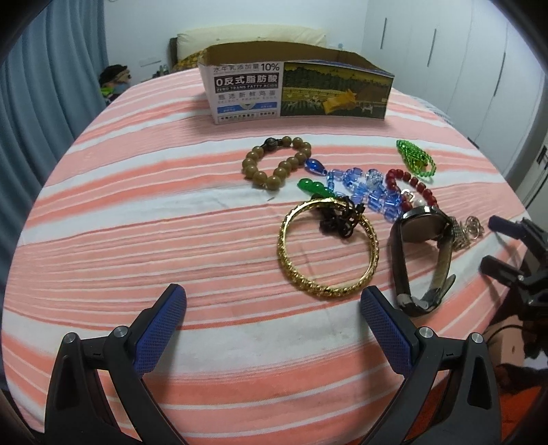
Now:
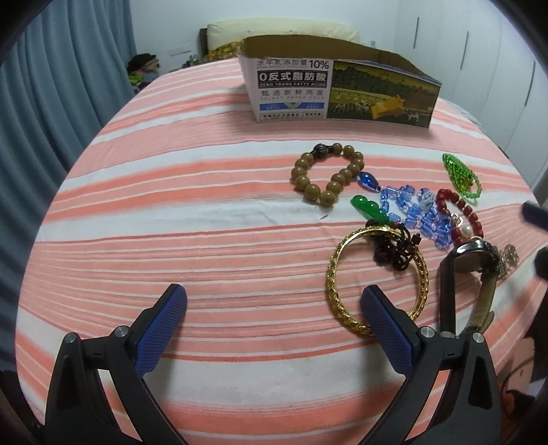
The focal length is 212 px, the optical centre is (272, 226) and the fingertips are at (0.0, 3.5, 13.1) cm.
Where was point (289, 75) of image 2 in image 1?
[243, 79]
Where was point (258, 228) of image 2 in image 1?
[211, 212]
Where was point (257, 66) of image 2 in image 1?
[214, 73]
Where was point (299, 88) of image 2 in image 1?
[253, 90]
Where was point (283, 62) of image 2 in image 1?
[237, 67]
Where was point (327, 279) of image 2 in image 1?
[278, 249]
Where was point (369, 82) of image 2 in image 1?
[319, 79]
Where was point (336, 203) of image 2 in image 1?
[283, 187]
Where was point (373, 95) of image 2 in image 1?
[324, 91]
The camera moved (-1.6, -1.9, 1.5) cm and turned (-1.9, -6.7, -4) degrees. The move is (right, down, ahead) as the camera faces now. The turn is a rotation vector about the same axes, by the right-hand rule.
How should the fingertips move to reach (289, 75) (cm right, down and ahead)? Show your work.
Same point in image 1: (243, 79)
Lens distortion: too large to triangulate
Depth by eye ≈ 18.0 cm
Right of the camera ≈ 1.8 cm
Down from the camera ≈ -15.9 cm
From the fingertips = (right, down, depth) − fingertips = (1.8, -15.9, 18.0) − (0.0, 3.5, 13.1) = (1.8, -19.4, 4.9) cm
Between the fingers? no
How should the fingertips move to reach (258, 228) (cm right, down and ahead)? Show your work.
Same point in image 1: (211, 212)
Lens distortion: small
Corrected for the turn = (211, 212) rotated by (1.9, 6.7, 4) degrees = (238, 202)
Parallax in y = 202 − 228 = -26 px
Pixels from centre = 202 − 226 = -24 px
Depth = (focal length × move down − pixels from centre × move ahead) ÷ parallax = (212 × (-1.9) − (-24) × 1.5) ÷ (-26) = (-402.8 − (-36)) ÷ (-26) = -366.8 ÷ (-26) = 14.1 cm
Right of the camera = (x − centre x) × depth ÷ focal length = (258 − 272) × 14.1 ÷ 212 = -0.9 cm
Down from the camera = (y − centre y) × depth ÷ focal length = (228 − 226) × 14.1 ÷ 212 = 0.1 cm
From the fingertips = (right, down, depth) − fingertips = (-0.9, 0.1, 14.1) − (0.0, 3.5, 13.1) = (-0.9, -3.4, 1.0) cm
Between the fingers? no
